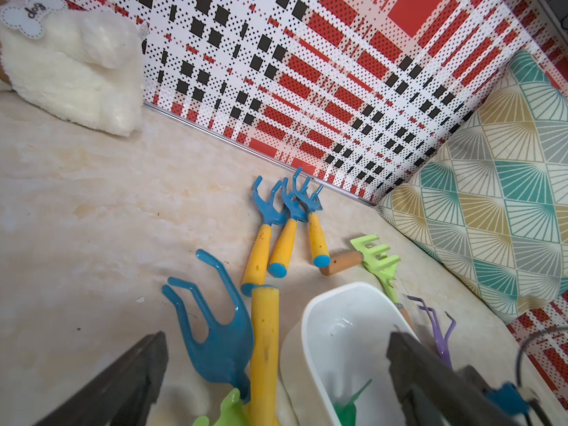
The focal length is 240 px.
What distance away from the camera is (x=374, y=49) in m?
0.45

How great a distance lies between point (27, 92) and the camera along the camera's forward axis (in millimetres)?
261

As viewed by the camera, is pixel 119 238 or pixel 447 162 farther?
pixel 447 162

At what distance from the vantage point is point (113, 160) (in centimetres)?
29.8

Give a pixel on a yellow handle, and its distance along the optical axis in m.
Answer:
(265, 350), 0.189 m

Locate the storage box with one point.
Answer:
(311,332)

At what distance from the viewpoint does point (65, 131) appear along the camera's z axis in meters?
0.29

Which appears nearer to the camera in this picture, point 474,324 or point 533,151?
point 533,151

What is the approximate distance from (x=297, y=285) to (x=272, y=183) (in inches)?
7.97

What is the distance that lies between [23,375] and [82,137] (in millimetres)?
254

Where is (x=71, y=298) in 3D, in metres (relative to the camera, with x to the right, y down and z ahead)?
(-0.176, 0.066, 0.192)

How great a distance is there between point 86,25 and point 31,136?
13.4 cm

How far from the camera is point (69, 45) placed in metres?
0.24

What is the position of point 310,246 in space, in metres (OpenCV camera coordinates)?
(0.042, 0.049, 0.377)

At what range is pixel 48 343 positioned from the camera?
0.554ft

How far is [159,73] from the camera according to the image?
43.2 cm

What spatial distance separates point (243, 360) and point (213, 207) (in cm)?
20.2

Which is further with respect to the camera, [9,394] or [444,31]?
[444,31]

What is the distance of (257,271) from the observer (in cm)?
28.1
